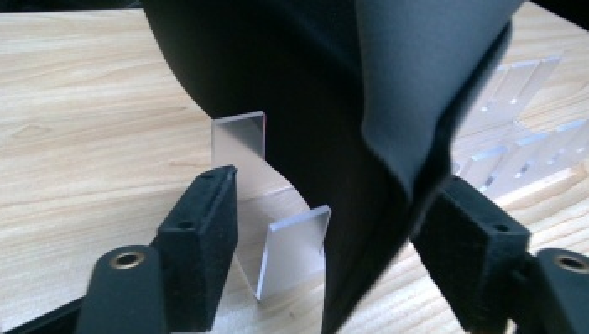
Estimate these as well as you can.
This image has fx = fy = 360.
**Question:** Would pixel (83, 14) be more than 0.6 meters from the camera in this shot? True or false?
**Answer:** false

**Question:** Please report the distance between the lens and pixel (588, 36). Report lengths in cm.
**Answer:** 54.2 centimeters

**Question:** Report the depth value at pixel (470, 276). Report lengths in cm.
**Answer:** 7.5 centimeters

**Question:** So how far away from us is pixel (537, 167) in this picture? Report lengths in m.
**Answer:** 0.253 meters

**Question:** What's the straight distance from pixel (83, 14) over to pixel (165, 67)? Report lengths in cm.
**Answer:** 12.3 centimeters

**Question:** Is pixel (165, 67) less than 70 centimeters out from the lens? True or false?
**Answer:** true

